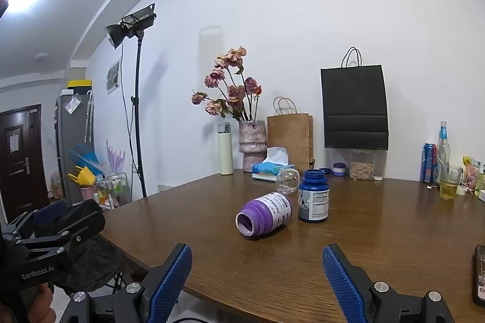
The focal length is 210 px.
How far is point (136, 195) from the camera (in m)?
1.707
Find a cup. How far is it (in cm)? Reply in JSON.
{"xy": [287, 181], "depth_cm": 57.9}
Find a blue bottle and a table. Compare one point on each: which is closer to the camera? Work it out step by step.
Blue bottle: pixel (313, 196), depth ≈ 38.0 cm
Table: pixel (378, 247), depth ≈ 28.3 cm
Depths: 28.3 < 38.0
Closer: table
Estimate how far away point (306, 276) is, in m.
0.243
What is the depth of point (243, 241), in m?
0.343
